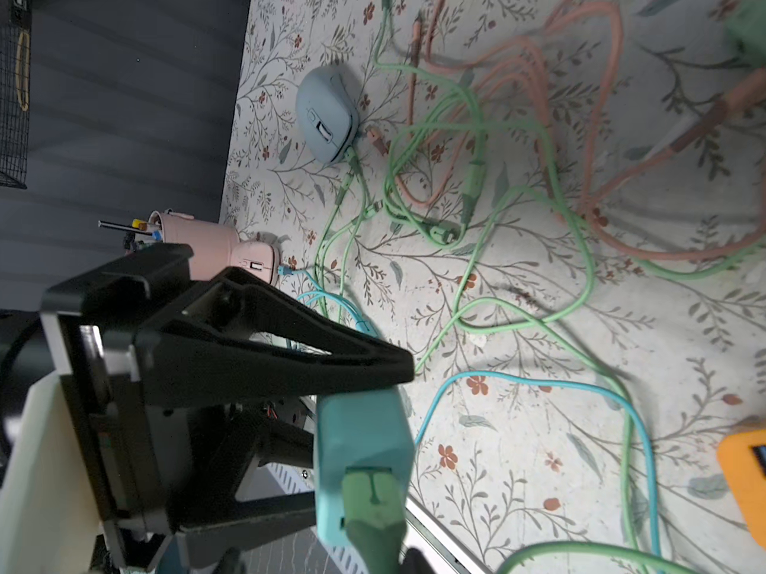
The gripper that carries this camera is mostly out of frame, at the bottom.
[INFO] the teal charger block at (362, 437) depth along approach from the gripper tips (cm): 2.3
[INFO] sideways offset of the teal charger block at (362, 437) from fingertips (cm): right by 0.9
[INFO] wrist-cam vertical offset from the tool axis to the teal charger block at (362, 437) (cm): up by 1.9
